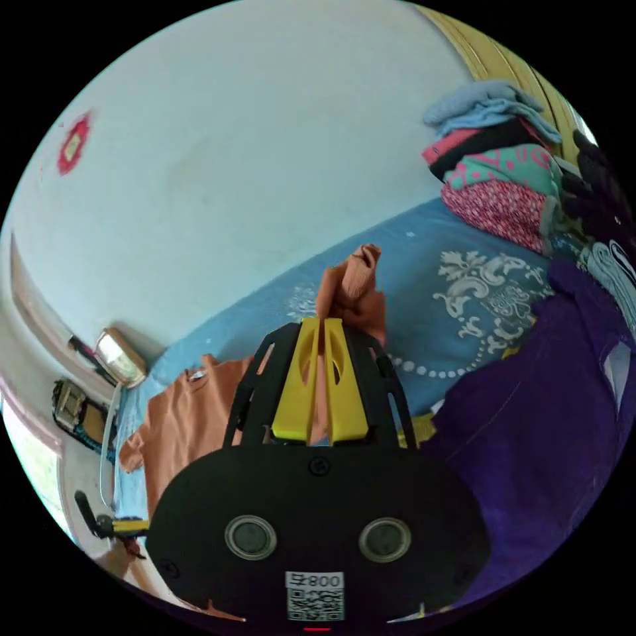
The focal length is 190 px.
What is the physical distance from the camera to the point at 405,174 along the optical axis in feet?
1.453

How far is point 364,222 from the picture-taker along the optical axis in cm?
54.0

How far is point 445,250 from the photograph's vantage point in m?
0.373

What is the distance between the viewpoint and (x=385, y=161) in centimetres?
41.1

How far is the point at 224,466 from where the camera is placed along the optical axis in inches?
1.64

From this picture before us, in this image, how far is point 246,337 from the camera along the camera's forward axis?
505 millimetres

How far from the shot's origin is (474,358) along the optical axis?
0.225 meters

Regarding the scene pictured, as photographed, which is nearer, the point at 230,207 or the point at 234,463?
the point at 234,463

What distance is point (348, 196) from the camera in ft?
1.557

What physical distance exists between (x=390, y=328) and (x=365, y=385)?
0.276 m

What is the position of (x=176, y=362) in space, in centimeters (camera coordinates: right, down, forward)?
(-58.5, 15.4, 61.7)

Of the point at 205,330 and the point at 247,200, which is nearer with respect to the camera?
the point at 247,200

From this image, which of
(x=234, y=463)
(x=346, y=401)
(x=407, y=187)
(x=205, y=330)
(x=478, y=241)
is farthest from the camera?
(x=205, y=330)

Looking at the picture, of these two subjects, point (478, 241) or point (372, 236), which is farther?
point (372, 236)

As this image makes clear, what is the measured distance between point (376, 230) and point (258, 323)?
46.2 centimetres

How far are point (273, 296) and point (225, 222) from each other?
26.9 centimetres

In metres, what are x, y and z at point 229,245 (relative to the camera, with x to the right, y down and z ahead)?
(-0.275, -0.240, 0.499)

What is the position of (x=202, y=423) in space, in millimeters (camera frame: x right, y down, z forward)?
(-290, 244, 366)

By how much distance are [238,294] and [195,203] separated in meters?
0.335

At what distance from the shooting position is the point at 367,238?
0.531 meters

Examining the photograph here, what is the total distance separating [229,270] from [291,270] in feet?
0.676

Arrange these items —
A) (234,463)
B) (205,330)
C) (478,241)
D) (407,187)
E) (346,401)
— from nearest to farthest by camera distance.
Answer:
1. (234,463)
2. (346,401)
3. (478,241)
4. (407,187)
5. (205,330)

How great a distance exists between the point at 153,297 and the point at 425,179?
106.2 centimetres
